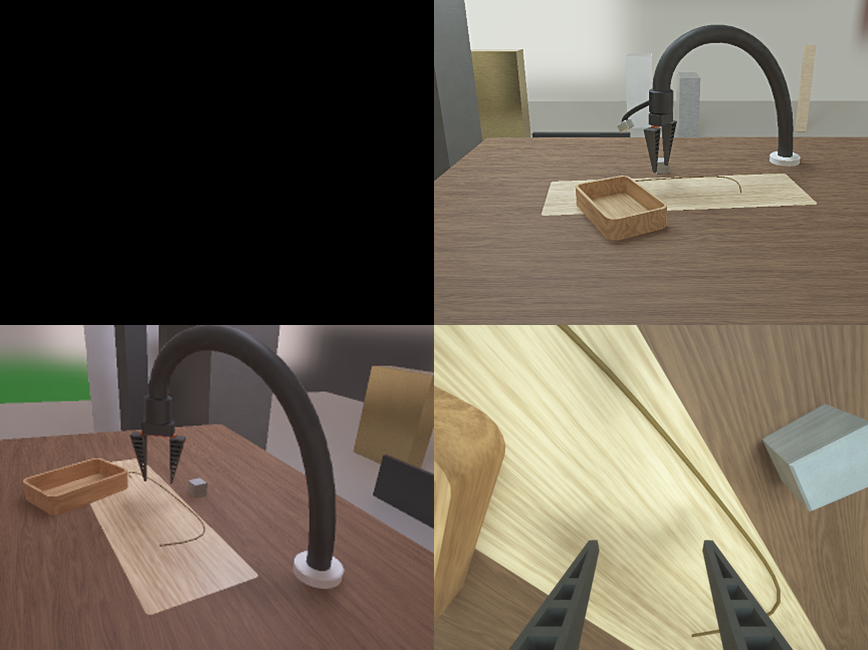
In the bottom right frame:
Does the cube appear on the right-hand side relative to the gripper? yes
